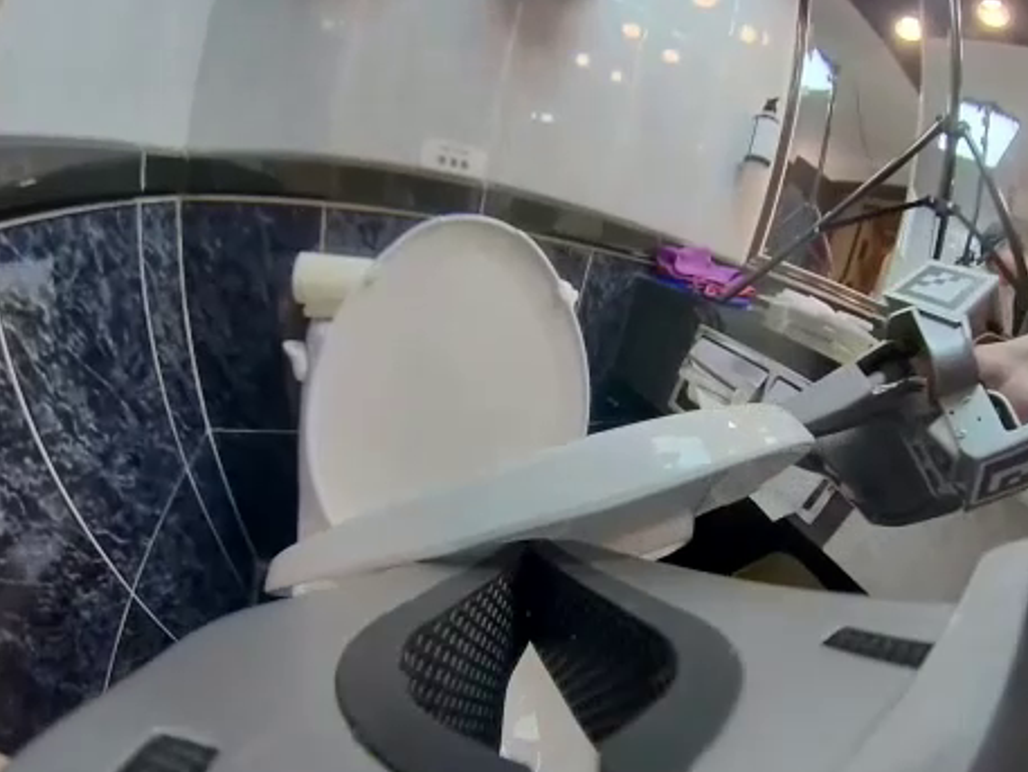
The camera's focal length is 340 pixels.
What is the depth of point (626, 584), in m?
0.076
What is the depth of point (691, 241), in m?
0.688
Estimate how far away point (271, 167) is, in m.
0.374
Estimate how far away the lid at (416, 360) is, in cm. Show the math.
Actual size ≈ 32.1 cm
Opposite edges: (308, 397), (572, 308)
Apparent size = sqrt((572 - 308)^2 + (397 - 308)^2) = 279 px
Distance from the camera = focal length * actual size / apparent size = 340 * 32.1 / 279 = 39.1 cm
